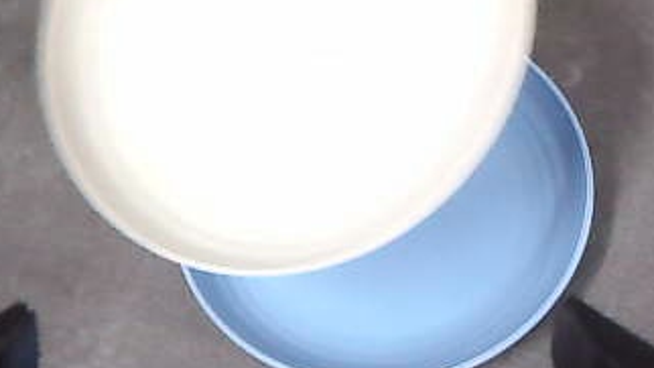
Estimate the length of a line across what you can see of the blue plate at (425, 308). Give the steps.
Actual size: about 17.2 cm
Edges: (260, 358), (589, 165)
Size in pixels = sqrt((589 - 260)^2 + (358 - 165)^2) = 381 px
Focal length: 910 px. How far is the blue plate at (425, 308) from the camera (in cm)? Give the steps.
Depth = focal length * actual size / size in pixels = 910 * 17.2 / 381 = 41.1 cm
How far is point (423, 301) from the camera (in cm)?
41.9
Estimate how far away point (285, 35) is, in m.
0.38
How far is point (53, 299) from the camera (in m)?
0.46
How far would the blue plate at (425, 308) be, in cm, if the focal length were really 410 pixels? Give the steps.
Depth = focal length * actual size / size in pixels = 410 * 17.2 / 381 = 18.5 cm
